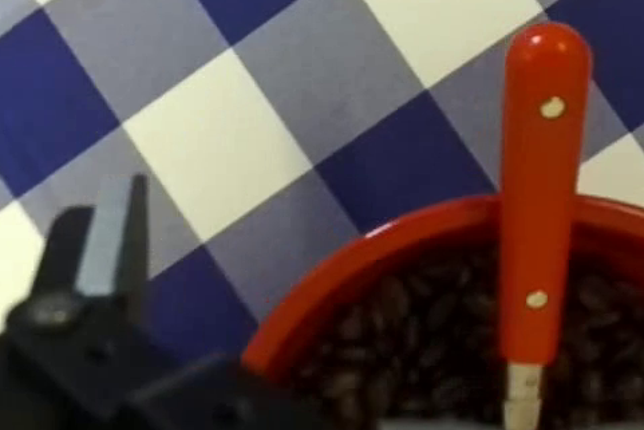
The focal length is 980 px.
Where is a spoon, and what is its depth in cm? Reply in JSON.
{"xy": [542, 193], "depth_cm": 20.9}
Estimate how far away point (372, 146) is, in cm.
29.4
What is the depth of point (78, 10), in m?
0.300
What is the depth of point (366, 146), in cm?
29.4
